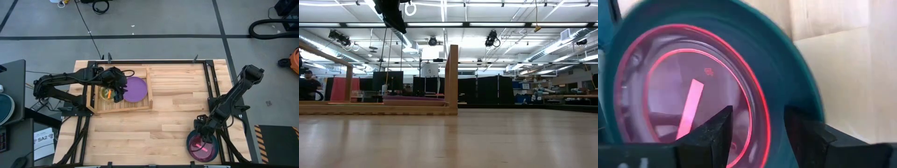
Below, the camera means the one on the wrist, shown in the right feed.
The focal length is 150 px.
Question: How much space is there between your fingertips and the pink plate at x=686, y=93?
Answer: 2.8 inches

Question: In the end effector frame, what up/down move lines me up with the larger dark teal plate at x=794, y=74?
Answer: up: 1.1 inches

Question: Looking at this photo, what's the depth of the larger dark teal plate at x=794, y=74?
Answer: 3.9 inches

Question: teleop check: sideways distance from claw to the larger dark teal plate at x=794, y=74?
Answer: right: 0.8 inches

